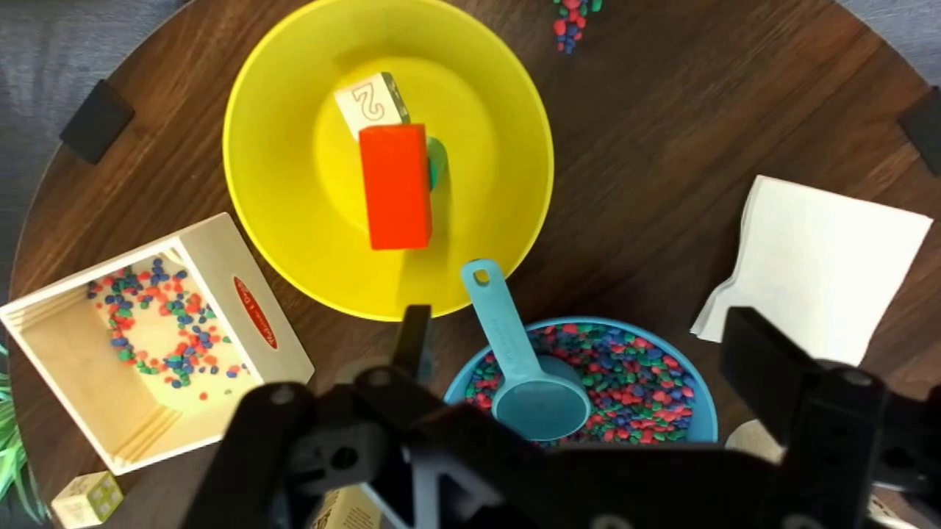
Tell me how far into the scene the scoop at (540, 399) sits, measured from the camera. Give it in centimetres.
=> 33.9 cm.
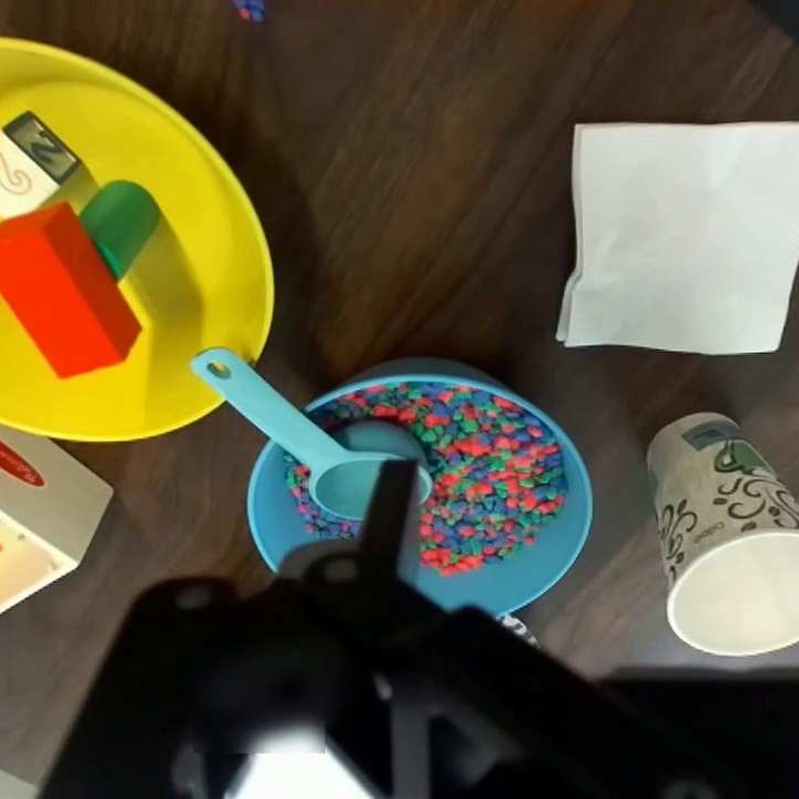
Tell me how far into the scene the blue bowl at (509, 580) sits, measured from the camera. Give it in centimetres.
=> 46.9 cm.
